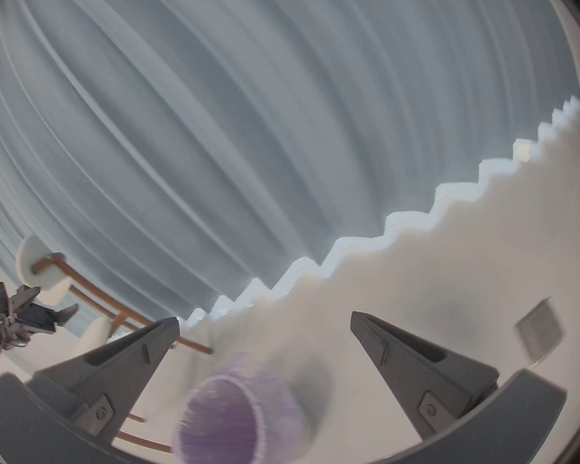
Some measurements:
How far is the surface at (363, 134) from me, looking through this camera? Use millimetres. About 442 mm
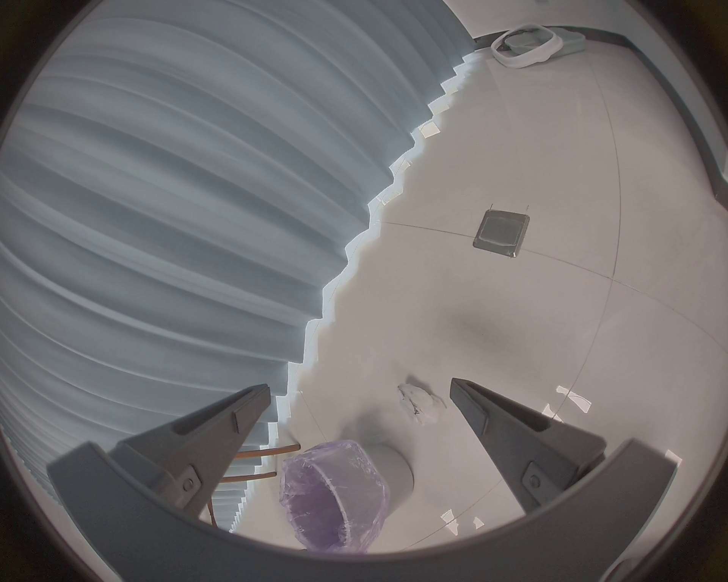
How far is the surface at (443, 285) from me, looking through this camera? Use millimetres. About 485 mm
